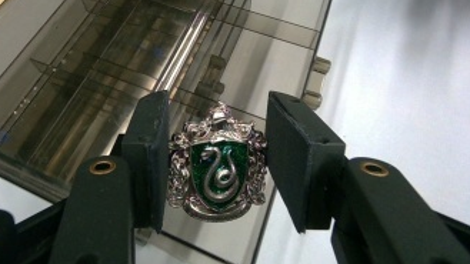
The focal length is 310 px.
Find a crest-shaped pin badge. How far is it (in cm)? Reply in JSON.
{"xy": [219, 146], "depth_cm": 8.6}
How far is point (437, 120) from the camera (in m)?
0.256
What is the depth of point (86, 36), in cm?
25.0
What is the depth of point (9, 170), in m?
0.143
